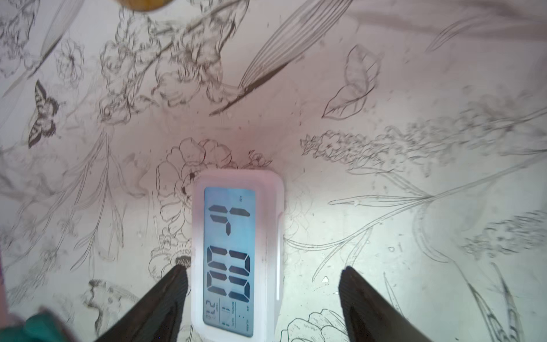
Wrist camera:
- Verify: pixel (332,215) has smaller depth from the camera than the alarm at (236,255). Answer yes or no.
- No
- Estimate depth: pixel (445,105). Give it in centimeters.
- Around 16.7 cm
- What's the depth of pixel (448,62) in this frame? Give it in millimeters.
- Around 166 mm
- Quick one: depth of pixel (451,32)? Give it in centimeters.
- Around 16.4 cm
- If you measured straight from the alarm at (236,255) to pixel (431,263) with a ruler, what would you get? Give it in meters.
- Around 0.164 m
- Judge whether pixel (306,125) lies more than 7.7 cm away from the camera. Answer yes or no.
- Yes
